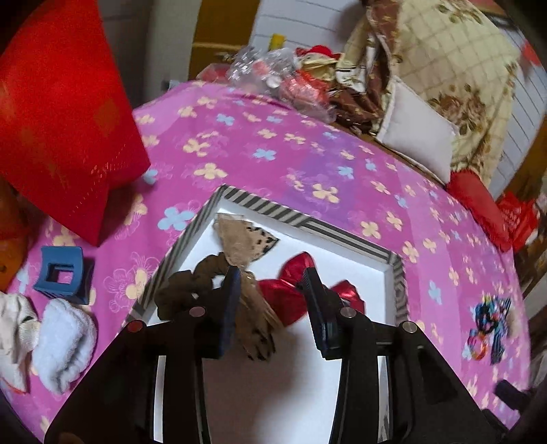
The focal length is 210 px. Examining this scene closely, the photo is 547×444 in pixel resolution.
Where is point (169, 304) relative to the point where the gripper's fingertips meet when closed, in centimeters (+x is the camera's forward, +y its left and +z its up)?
(0.5, 7.5, -2.5)

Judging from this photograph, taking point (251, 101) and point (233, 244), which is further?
point (251, 101)

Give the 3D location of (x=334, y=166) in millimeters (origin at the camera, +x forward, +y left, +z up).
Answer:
(379, -123, 108)

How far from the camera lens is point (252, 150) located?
1.132ft

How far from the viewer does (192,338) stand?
63 mm

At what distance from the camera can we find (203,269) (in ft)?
0.55

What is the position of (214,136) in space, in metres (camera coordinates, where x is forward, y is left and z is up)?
(0.341, 0.099, 0.155)

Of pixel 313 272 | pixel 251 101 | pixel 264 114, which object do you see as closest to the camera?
pixel 313 272

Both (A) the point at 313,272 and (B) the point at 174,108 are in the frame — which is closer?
(A) the point at 313,272

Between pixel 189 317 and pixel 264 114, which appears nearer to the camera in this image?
pixel 189 317

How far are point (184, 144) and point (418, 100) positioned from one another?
971 mm

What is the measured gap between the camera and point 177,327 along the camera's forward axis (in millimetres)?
68

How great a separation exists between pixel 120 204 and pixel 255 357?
0.21 meters

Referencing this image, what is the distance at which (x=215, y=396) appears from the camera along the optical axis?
11.5 centimetres

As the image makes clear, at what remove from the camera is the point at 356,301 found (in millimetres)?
182

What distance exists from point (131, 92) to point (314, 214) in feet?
3.96

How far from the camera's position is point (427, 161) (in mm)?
649

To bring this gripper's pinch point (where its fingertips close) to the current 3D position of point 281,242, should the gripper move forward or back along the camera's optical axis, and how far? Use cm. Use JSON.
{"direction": "forward", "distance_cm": 9.7}

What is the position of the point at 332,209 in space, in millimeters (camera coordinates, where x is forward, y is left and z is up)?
(290, -89, 19)

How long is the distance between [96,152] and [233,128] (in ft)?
0.97

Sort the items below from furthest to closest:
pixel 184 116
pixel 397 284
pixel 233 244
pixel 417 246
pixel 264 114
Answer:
1. pixel 264 114
2. pixel 184 116
3. pixel 417 246
4. pixel 397 284
5. pixel 233 244

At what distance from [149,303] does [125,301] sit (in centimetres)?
3.5

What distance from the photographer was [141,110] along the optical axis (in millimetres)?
343

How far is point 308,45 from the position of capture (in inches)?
27.34

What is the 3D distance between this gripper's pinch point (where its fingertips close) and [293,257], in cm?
7.7

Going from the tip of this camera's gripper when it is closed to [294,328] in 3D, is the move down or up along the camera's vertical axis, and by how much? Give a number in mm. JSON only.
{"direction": "down", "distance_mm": 57}

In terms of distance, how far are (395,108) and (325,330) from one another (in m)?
0.94
